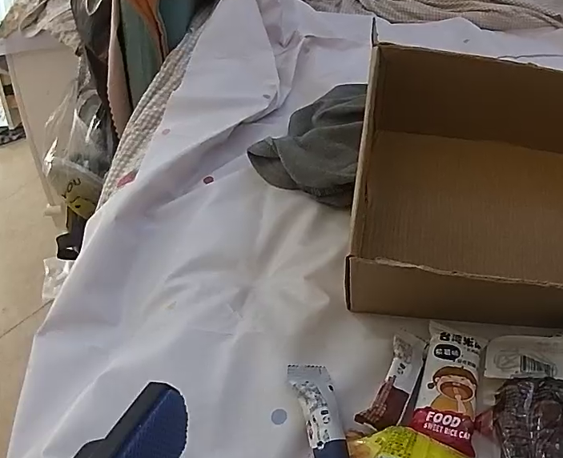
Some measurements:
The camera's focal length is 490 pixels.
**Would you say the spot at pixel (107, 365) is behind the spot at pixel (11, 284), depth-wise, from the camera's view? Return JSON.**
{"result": false}

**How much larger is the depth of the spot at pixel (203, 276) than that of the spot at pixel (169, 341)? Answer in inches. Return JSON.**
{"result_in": 2}

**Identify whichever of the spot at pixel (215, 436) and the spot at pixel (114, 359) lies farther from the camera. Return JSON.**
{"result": "spot at pixel (114, 359)"}

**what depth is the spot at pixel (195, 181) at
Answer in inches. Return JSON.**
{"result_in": 19}

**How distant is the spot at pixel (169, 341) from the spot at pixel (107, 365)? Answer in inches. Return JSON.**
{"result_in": 2}

